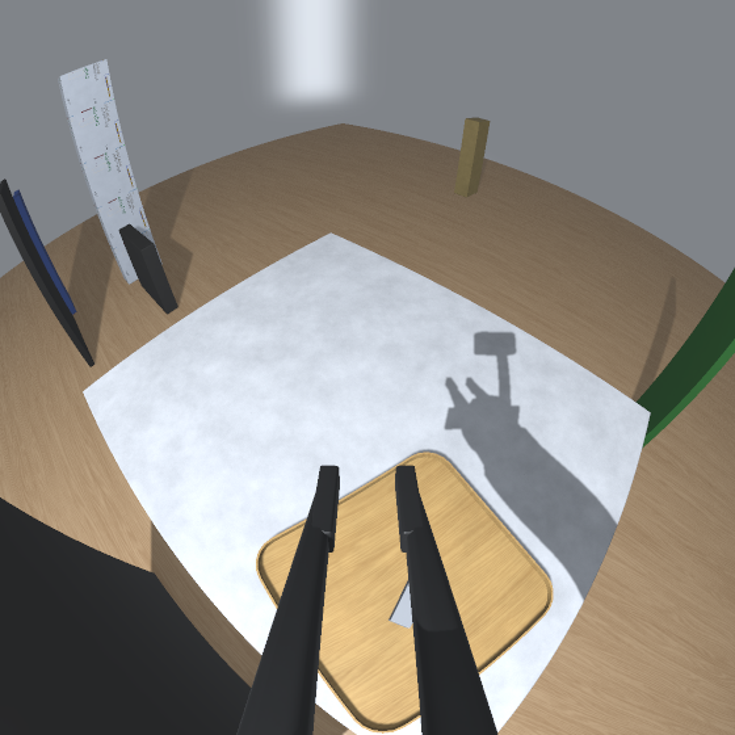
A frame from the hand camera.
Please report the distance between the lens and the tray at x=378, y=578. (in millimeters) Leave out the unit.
384

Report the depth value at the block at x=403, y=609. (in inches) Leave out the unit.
13.0

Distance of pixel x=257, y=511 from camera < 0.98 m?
yes

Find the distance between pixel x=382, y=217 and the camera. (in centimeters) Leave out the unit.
268.1

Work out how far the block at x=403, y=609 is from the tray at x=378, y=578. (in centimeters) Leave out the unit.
6.1

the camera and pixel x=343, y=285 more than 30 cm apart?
yes

